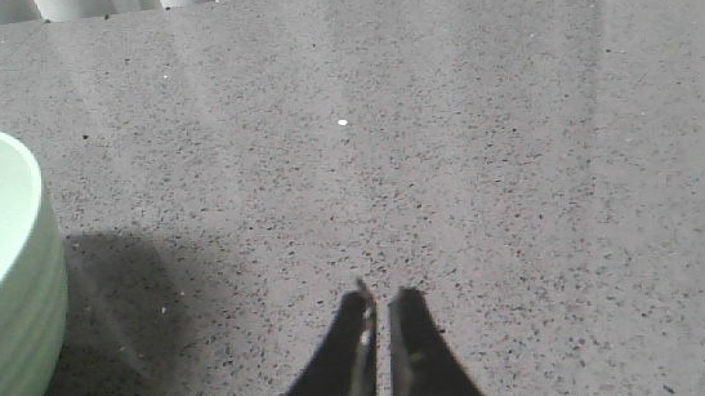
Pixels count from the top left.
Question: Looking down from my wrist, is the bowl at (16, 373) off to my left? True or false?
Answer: True.

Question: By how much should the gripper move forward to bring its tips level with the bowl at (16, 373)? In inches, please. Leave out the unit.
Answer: 2.9

